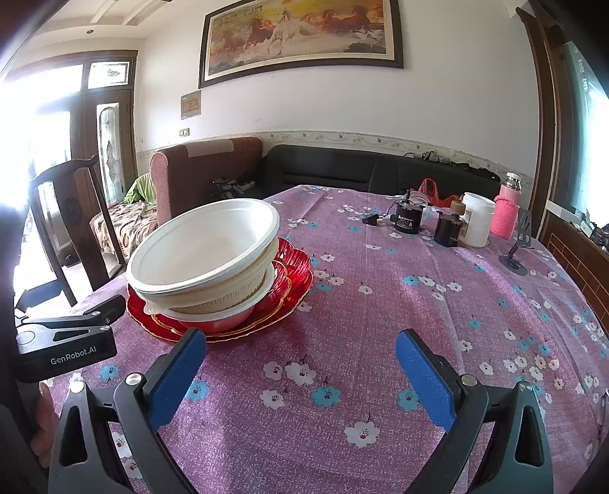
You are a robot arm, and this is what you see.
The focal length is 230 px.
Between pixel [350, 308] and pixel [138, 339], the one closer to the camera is pixel [138, 339].
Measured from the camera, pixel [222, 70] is one hundred fifty-eight centimetres away.
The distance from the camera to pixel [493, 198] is one hundred thirteen centimetres.
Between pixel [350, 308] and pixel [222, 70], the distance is two hundred forty-six centimetres.
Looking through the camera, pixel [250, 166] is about one hundred seventy-three centimetres away.
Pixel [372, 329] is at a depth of twenty-three centimetres.
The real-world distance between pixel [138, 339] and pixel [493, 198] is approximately one hundred eighty-one centimetres.
